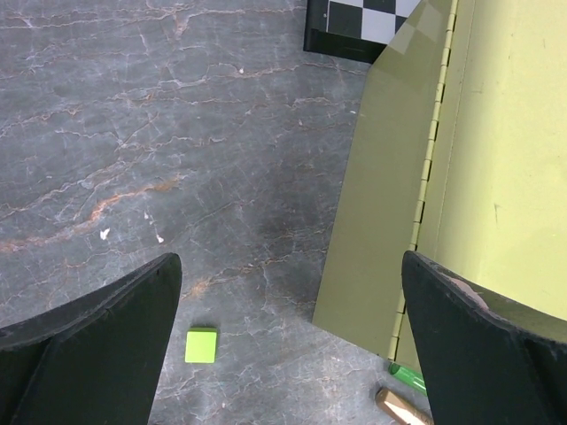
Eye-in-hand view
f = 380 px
Robot, how far forward along the approach axis is the green cube from your fingertips? Report lengths in inches.
1.7

is the green cube on the gripper's right side
Yes or no?
No

